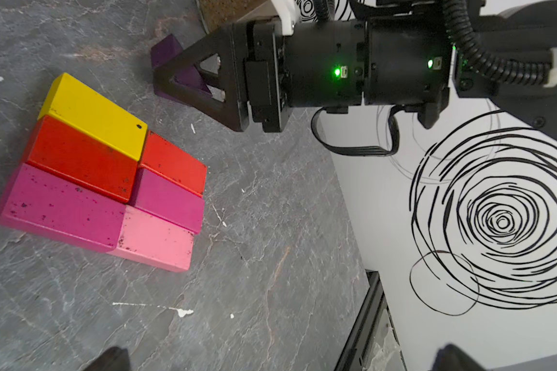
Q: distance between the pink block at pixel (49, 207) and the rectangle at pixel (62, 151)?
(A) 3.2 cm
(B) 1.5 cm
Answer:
(A) 3.2 cm
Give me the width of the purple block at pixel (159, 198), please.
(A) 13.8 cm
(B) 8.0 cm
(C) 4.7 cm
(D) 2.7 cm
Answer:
(D) 2.7 cm
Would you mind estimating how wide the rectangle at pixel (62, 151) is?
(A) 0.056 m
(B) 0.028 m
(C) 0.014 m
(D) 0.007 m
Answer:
(B) 0.028 m
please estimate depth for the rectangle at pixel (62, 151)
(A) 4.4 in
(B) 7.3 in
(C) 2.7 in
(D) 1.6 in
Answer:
(B) 7.3 in
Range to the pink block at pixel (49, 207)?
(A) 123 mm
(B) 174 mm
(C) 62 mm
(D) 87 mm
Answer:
(B) 174 mm
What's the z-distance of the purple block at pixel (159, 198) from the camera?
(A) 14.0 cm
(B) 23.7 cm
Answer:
(B) 23.7 cm
